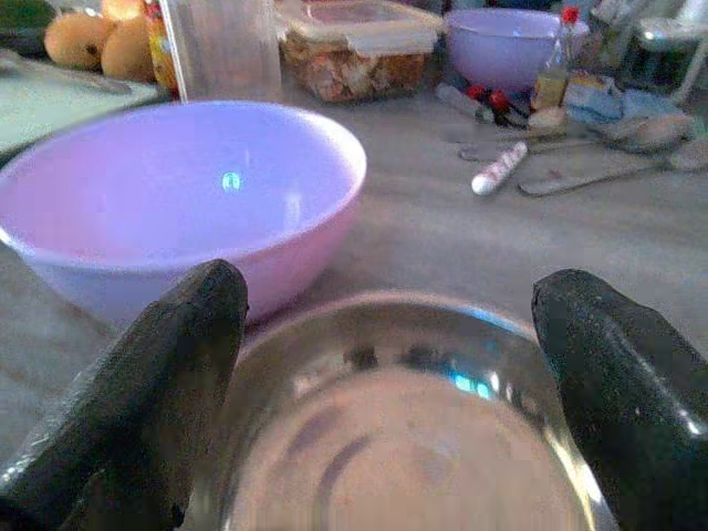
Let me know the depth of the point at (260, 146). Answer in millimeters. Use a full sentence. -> The range from the camera to the point at (260, 146) is 244 mm.
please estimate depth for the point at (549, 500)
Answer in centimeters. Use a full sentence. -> Relative to the camera, the point at (549, 500) sits at a depth of 13.0 cm.
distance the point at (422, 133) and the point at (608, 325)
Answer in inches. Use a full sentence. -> The distance from the point at (422, 133) to the point at (608, 325) is 14.2 in.
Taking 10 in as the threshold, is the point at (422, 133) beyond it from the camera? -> Yes
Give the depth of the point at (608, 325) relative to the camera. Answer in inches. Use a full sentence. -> The point at (608, 325) has a depth from the camera of 2.8 in.
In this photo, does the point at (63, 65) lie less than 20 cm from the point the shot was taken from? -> No
